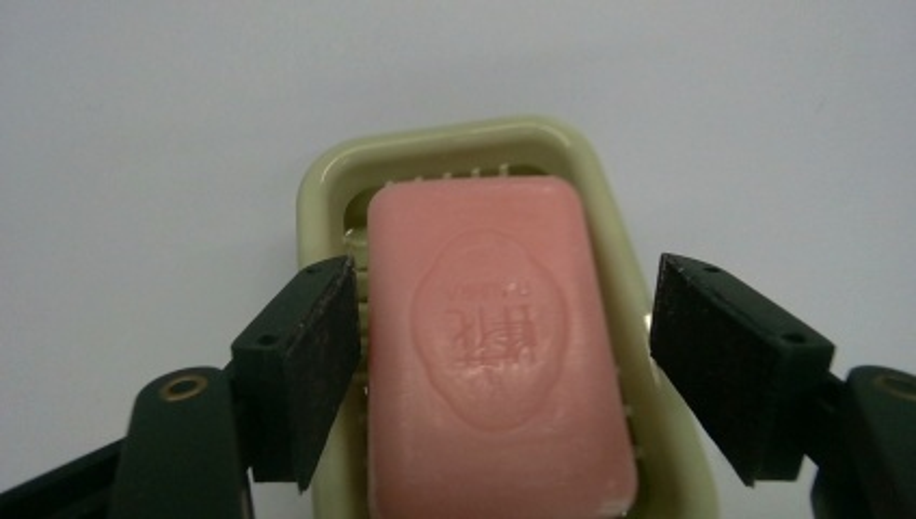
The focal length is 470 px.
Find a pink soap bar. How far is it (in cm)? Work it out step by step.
Position in the image: (500, 440)
Opposite edges: (371, 349), (609, 347)
Size in the image = √((609 - 371)² + (349 - 347)²) = 238 px
Actual size ≈ 4.9 cm
Distance = focal length · actual size / size in the image = 470 · 4.9 / 238 = 9.7 cm
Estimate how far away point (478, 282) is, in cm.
10.1
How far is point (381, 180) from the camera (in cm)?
13.9
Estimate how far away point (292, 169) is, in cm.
16.7
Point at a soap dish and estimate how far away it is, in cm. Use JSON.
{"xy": [513, 145], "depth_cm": 13.9}
